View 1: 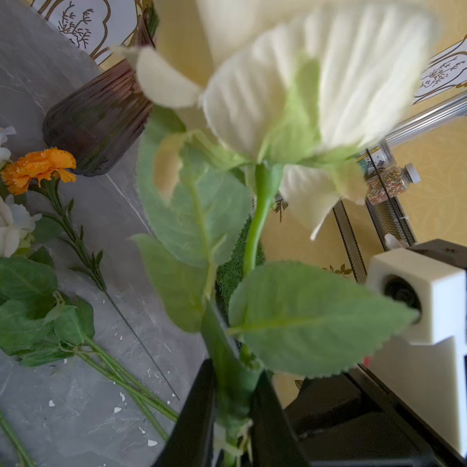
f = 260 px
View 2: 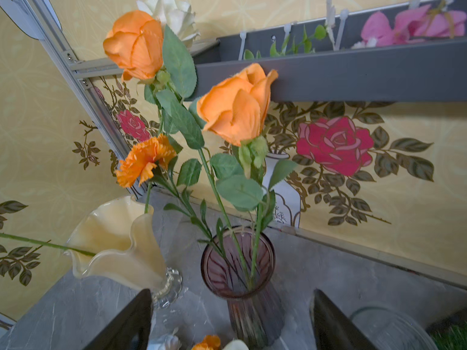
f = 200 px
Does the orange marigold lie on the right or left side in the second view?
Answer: Left.
